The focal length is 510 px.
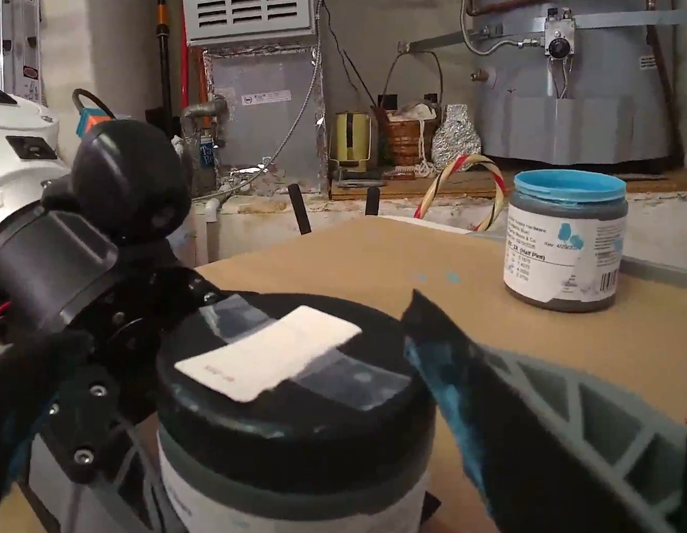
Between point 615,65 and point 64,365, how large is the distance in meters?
1.626

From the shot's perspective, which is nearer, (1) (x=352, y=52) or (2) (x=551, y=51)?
(2) (x=551, y=51)

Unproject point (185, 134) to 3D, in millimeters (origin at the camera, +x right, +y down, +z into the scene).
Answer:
(-483, -413, 1486)

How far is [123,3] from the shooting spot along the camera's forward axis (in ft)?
4.533

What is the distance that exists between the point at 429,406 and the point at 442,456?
0.109 meters

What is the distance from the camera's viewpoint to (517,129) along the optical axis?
1540 mm

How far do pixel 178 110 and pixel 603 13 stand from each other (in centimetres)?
136.9

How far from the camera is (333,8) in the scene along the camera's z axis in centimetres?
184.2

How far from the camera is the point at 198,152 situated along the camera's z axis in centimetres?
151.2

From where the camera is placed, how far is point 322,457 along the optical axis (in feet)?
0.327

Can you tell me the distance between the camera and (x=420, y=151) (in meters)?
1.652

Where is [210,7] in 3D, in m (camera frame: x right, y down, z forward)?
(-0.339, -0.695, 1.230)

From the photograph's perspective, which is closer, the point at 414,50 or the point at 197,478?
the point at 197,478

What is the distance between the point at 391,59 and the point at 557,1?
0.703 m

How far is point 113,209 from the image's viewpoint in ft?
0.484

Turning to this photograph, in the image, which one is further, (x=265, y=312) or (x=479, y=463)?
(x=265, y=312)

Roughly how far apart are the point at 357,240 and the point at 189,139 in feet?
3.922

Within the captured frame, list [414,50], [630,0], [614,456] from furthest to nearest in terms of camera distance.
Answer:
[414,50]
[630,0]
[614,456]

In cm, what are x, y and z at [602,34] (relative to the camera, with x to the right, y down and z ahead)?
(73.3, -62.2, 135.2)

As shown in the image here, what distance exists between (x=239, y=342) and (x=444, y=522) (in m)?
0.110

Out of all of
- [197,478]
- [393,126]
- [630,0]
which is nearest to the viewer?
[197,478]

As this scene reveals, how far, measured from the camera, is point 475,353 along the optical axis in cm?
9.5

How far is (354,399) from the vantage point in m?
0.110
